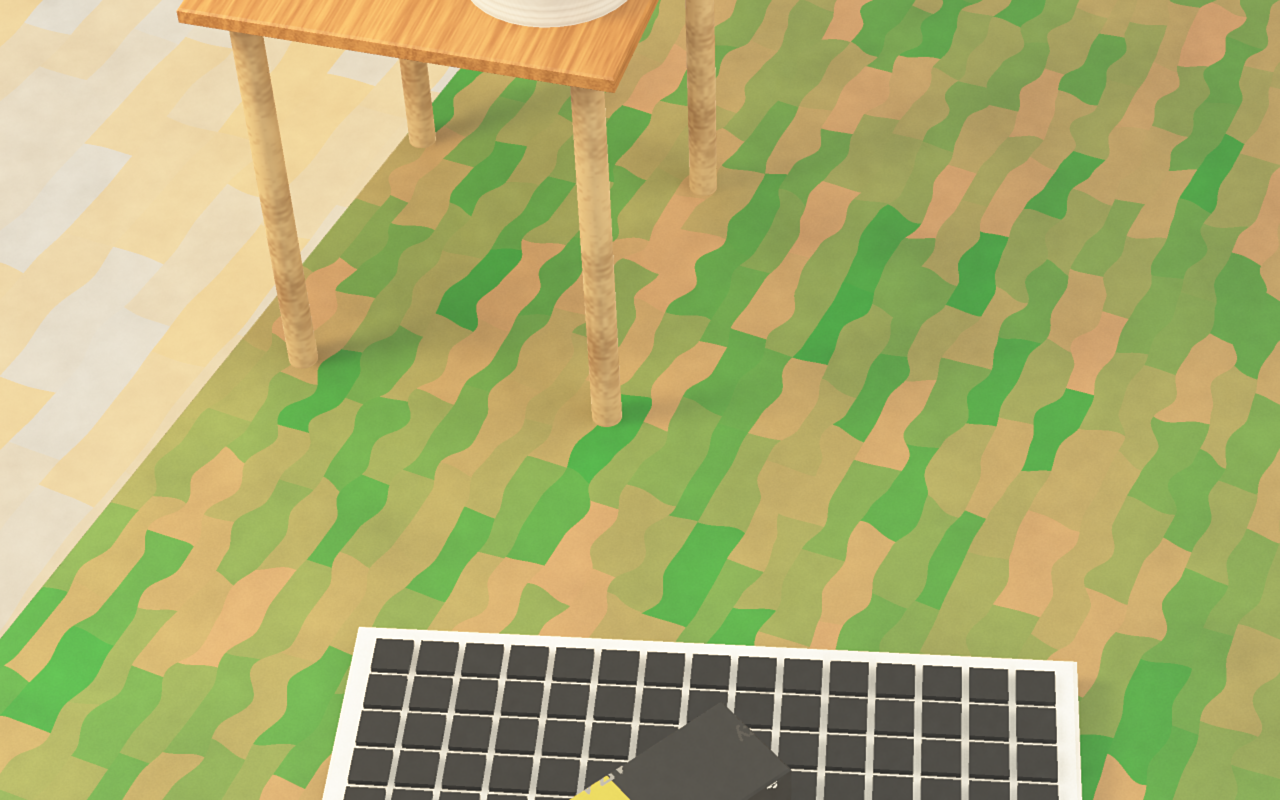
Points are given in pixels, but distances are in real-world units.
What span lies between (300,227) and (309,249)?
34mm

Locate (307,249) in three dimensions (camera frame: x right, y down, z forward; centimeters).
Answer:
(-31.7, -14.3, 246.4)

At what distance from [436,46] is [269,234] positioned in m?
0.165

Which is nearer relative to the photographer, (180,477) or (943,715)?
(943,715)

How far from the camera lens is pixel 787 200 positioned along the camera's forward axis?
129.6cm

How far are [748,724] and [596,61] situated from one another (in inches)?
10.77

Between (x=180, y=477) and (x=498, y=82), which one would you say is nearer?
(x=180, y=477)

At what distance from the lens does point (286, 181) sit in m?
1.147

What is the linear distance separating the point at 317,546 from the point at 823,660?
9.22 inches

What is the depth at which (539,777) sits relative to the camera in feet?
3.386

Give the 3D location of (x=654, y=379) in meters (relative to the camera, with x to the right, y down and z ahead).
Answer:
(0.007, -0.010, 1.211)

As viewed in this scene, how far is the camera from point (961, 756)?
1.032m

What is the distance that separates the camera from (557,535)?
1145 millimetres

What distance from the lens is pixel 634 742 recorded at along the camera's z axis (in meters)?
1.046

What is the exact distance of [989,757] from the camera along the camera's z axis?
3.385 feet

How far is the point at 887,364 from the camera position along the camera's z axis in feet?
3.978

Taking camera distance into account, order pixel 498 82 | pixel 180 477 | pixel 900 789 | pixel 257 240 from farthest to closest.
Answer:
pixel 257 240 > pixel 498 82 > pixel 180 477 > pixel 900 789

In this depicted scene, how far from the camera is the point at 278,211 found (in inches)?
45.40

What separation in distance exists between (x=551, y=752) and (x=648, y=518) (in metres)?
0.146

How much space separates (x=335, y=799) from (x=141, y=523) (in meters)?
0.193

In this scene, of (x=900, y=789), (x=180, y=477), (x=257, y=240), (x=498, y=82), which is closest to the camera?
(x=900, y=789)

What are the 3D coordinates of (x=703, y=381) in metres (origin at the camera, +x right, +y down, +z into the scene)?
(0.030, -0.009, 1.209)

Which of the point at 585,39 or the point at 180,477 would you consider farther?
the point at 180,477
